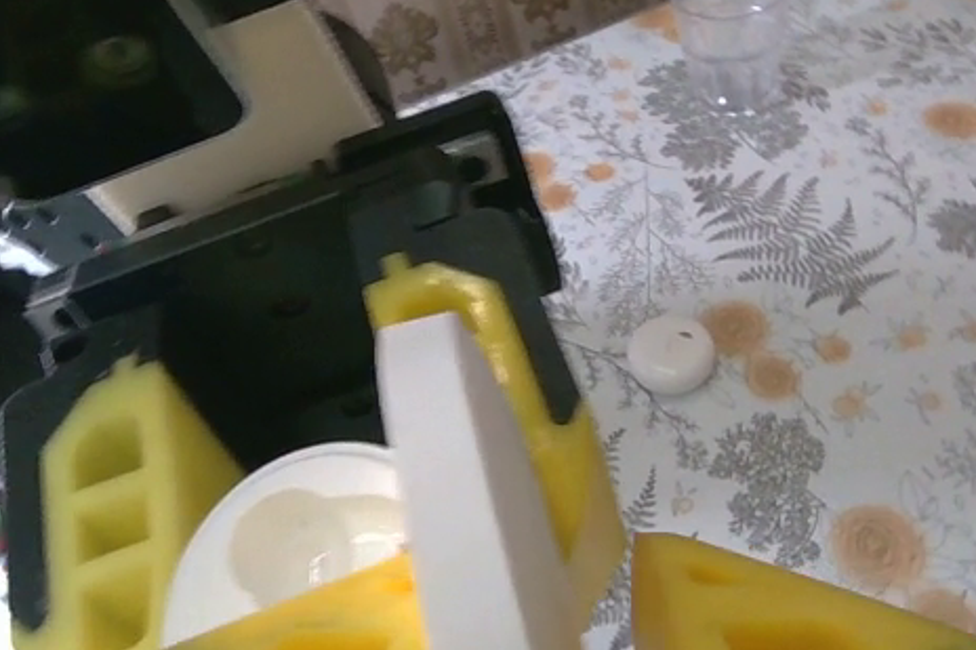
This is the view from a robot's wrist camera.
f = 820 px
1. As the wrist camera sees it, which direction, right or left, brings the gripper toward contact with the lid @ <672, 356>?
right
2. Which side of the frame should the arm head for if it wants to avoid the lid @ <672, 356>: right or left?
left
